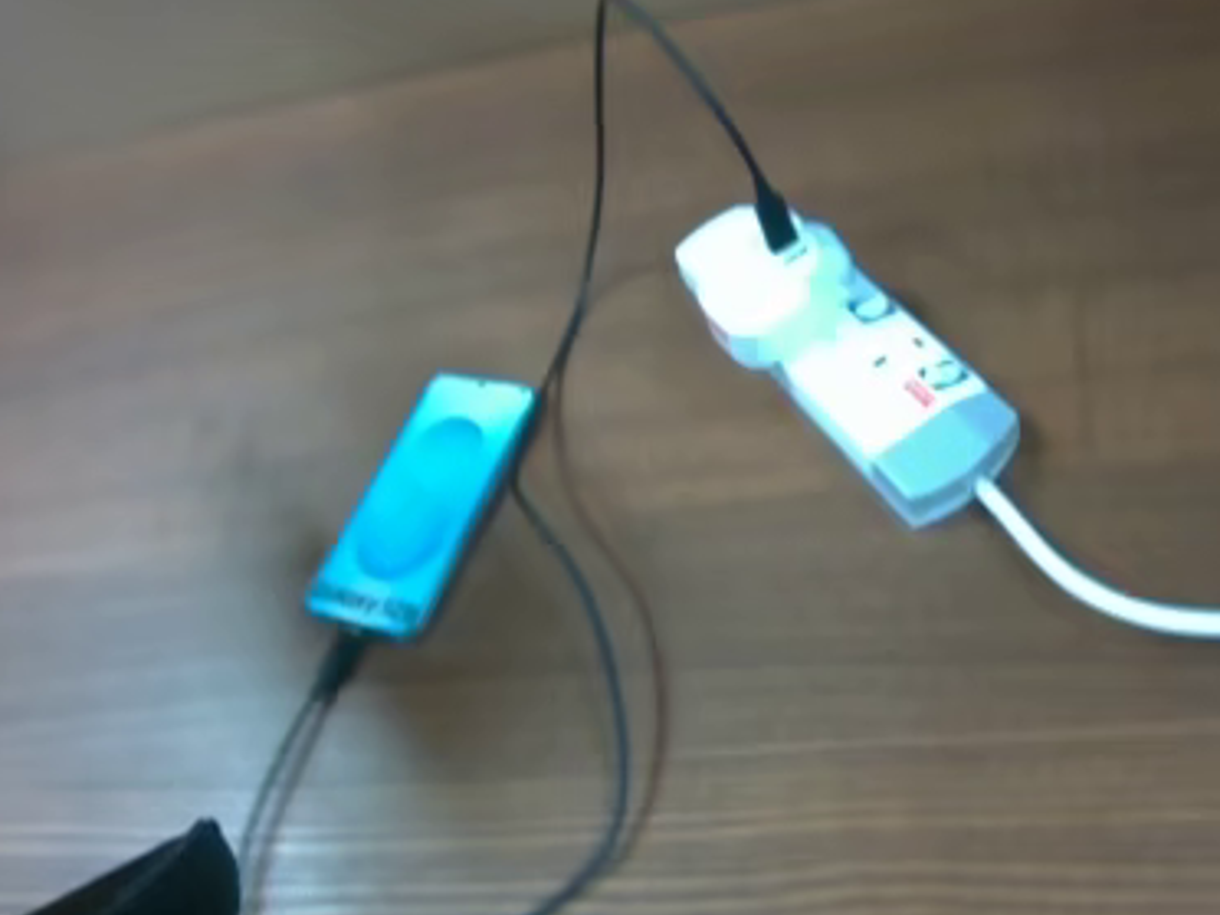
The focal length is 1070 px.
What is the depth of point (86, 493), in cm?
60.0
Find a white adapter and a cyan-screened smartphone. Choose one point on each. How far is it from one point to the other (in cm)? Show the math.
White adapter: pixel (923, 424), depth ≈ 46.2 cm
Cyan-screened smartphone: pixel (388, 572), depth ≈ 50.6 cm
Gap in the image plane ≈ 25.6 cm
Depth gap = 50.6 - 46.2 = 4.4 cm
Total distance = sqrt(gap in the image plane^2 + depth gap^2) = sqrt(25.6^2 + 4.4^2) = 26.0 cm
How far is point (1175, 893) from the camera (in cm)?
36.3
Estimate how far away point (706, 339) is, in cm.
55.1
